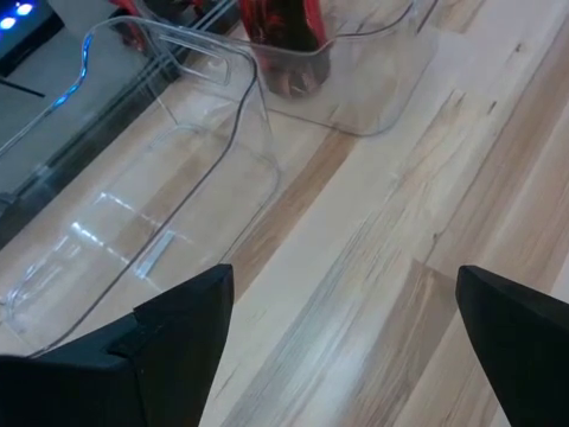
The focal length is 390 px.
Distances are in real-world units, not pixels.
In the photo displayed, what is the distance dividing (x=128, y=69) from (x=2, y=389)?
0.432m

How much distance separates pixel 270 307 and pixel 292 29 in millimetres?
216

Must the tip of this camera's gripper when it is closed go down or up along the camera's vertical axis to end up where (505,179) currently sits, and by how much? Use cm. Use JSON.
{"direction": "up", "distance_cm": 4.6}

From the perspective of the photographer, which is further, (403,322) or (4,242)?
(4,242)

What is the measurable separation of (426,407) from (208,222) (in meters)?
0.211

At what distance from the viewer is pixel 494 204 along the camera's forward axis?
271 mm

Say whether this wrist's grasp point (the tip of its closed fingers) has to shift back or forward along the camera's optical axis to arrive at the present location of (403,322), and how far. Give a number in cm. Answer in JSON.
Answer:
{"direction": "forward", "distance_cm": 13.9}

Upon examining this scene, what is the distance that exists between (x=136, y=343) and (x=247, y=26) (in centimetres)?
31.3

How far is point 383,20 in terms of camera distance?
402 millimetres

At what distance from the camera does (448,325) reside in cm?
23.9

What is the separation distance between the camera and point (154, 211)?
1.138ft

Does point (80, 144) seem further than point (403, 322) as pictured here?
Yes

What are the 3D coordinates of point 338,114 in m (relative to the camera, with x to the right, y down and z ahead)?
(0.050, -0.091, 0.350)

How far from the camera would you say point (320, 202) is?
0.309m

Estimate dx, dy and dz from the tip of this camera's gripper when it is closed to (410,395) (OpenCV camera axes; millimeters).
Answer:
(59, 90, 117)

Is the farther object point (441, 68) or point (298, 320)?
point (441, 68)

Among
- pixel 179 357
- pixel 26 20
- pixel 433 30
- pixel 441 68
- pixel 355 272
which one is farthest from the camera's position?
pixel 26 20

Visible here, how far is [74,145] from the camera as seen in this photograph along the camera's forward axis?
1.285 ft

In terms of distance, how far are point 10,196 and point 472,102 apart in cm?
42.6

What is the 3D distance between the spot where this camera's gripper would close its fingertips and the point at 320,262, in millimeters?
176

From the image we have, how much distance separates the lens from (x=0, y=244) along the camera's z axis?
0.367 metres

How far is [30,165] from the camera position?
15.03 inches

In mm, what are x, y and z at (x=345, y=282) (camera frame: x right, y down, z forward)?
(44, 49, 271)

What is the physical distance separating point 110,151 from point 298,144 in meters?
0.196

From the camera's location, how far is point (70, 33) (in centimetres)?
226.8

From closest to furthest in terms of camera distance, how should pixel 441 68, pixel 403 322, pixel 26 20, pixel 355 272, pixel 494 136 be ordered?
pixel 403 322
pixel 355 272
pixel 494 136
pixel 441 68
pixel 26 20

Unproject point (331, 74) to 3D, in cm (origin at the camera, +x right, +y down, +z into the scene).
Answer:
(3.7, -10.9, 30.0)
